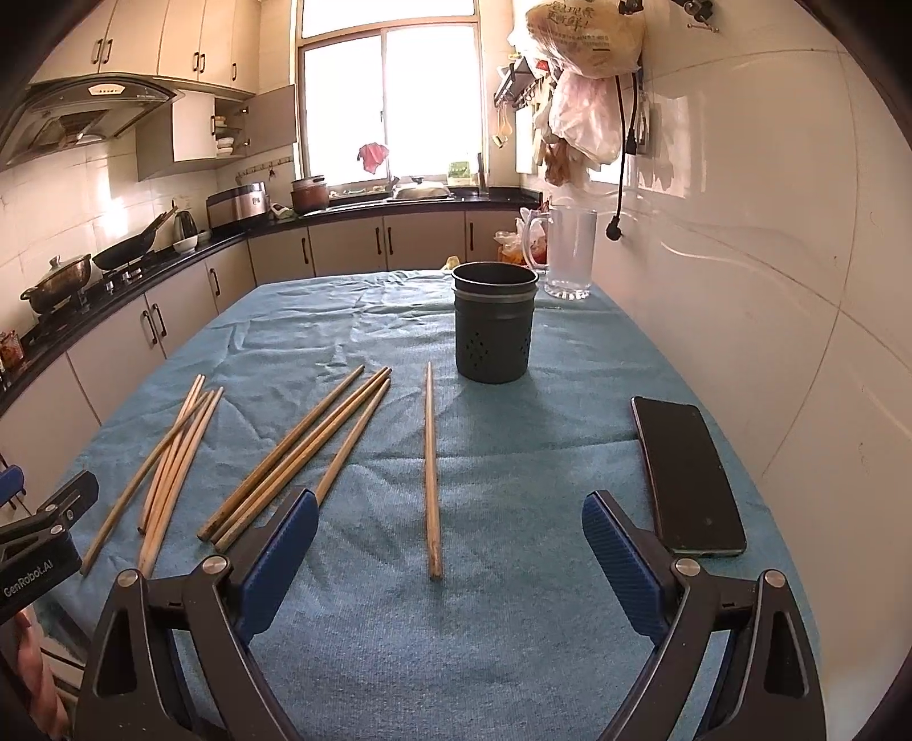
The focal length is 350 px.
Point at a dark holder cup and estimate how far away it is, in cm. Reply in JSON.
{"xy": [495, 294], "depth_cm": 28.4}
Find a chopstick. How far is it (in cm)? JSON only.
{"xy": [248, 484], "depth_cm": 22.4}
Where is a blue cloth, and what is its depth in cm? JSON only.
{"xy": [524, 647], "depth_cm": 14.0}
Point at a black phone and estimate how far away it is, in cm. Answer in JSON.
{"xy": [698, 521], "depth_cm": 18.0}
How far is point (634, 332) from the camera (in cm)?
43.4
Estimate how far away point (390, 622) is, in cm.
15.3
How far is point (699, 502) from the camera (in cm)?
19.2
